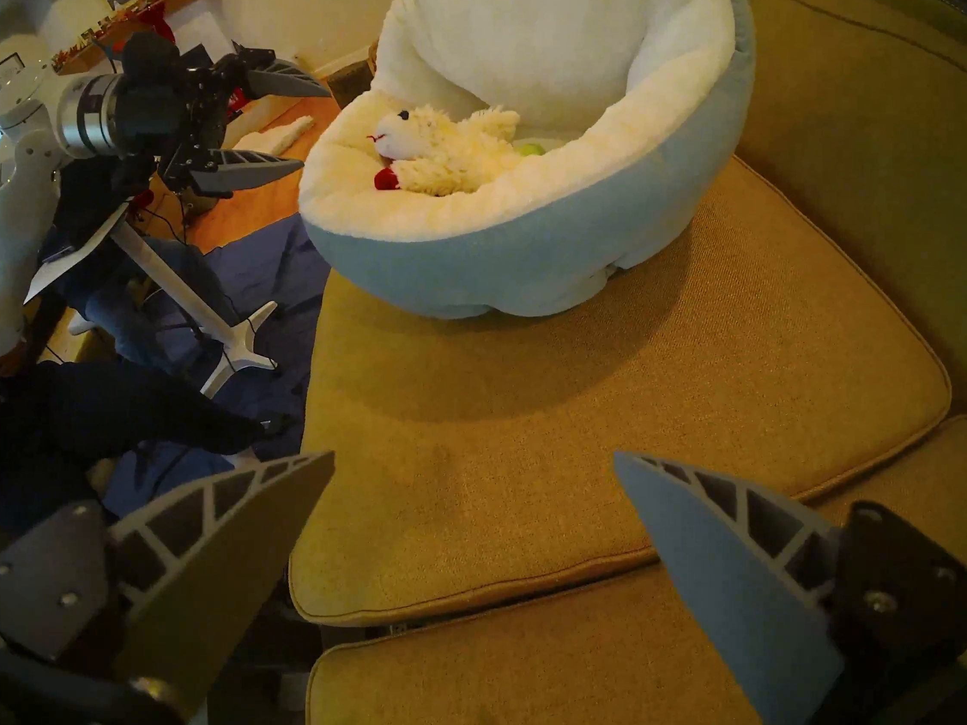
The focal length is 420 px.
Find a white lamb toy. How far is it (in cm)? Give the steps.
Pixel: (441, 156)
Edge pixels: (383, 156), (510, 142)
Size in the image = sqrt((510 - 383)^2 + (156 - 142)^2) = 128 px
Real size ≈ 11.8 cm
Distance from the camera = focal length * real size / size in the image = 420 * 11.8 / 128 = 38.7 cm
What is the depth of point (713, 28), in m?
0.28
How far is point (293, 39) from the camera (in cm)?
391.9
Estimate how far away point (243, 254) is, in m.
2.21
